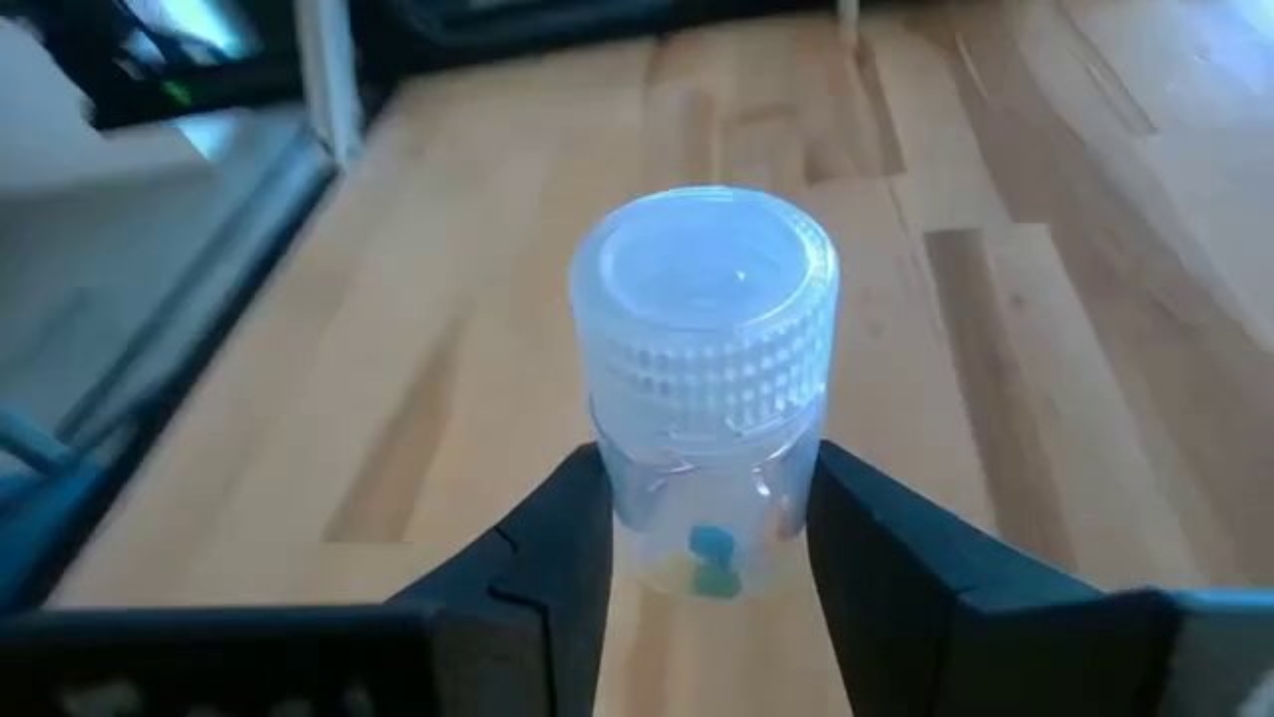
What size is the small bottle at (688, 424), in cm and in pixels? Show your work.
Actual size ≈ 5.9 cm
Opposite edges: (672, 582), (714, 188)
Apparent size = √((714 − 672)² + (582 − 188)²) = 396 px
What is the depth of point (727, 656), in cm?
17.1
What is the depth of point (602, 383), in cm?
8.1
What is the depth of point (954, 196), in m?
0.269
